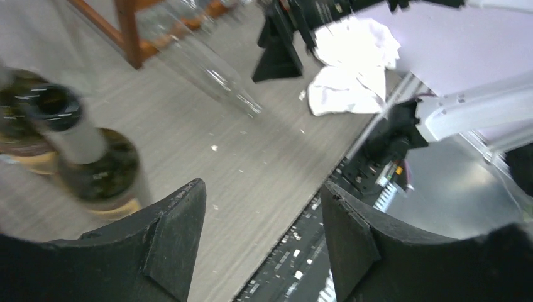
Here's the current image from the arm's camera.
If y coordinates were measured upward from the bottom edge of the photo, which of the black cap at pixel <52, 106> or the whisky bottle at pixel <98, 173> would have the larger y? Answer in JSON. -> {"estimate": "the black cap"}
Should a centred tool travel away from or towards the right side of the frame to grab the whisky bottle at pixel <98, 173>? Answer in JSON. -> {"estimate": "away from"}
